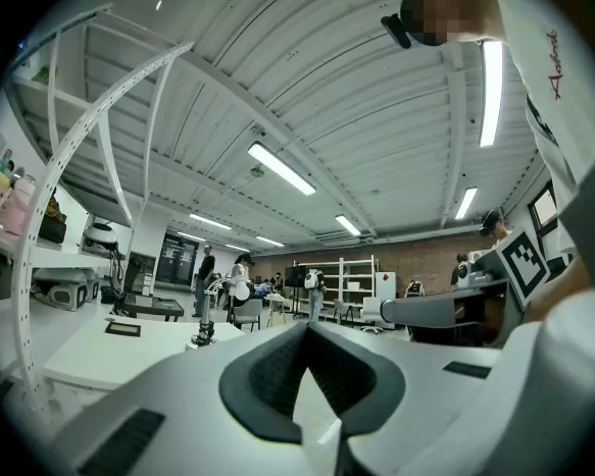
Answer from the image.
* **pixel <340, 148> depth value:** 6 feet.
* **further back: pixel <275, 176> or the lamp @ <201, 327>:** Pixel <275, 176>.
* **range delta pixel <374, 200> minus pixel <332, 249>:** -8 feet.
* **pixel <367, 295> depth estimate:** 14 feet.
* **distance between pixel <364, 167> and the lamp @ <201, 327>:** 9 feet.
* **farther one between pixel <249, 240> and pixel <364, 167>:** Pixel <249, 240>.
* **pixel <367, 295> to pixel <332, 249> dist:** 7 feet.
